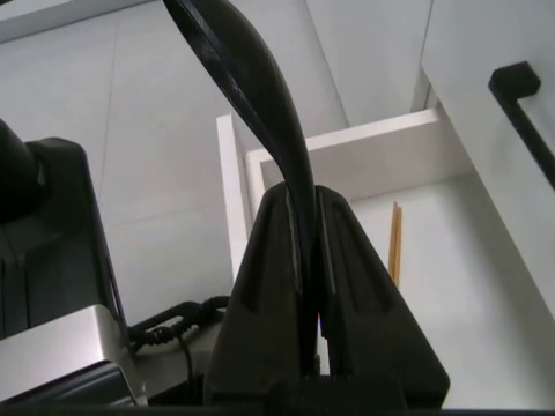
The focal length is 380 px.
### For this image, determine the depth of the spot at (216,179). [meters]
About 1.075 m.

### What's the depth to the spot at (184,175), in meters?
Estimated at 1.109 m.

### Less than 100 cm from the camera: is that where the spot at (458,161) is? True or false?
true

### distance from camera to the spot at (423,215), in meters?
Roughly 0.480 m.

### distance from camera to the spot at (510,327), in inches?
Approximately 15.8 in.

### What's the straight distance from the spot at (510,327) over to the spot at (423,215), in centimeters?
Somewhere around 15.5 cm.

